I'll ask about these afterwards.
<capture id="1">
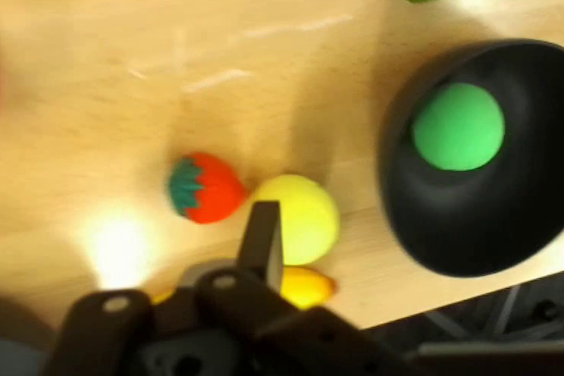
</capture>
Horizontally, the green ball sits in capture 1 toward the right.
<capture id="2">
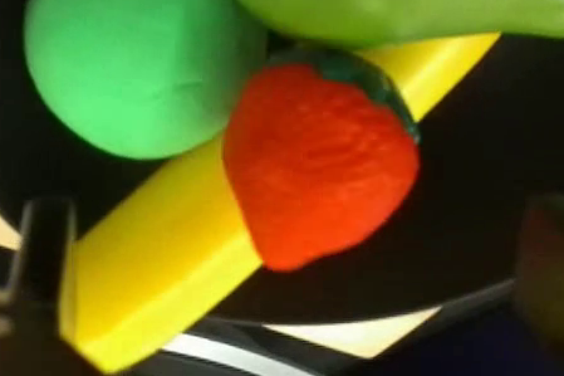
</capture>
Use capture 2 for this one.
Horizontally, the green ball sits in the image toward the left.
